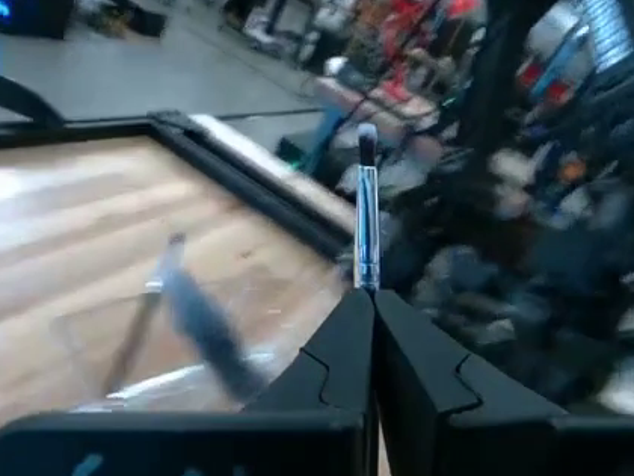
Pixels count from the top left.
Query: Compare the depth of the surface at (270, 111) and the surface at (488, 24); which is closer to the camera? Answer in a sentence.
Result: The nearer one is the surface at (488, 24).
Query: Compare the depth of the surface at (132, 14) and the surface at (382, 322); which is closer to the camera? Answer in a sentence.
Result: The nearer one is the surface at (382, 322).
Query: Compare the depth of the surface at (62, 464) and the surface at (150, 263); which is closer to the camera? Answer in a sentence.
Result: The nearer one is the surface at (62, 464).
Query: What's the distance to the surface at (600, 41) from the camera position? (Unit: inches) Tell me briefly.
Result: 15.6 in, roughly.
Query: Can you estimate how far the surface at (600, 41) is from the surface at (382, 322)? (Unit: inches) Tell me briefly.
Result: Close to 16.6 in.
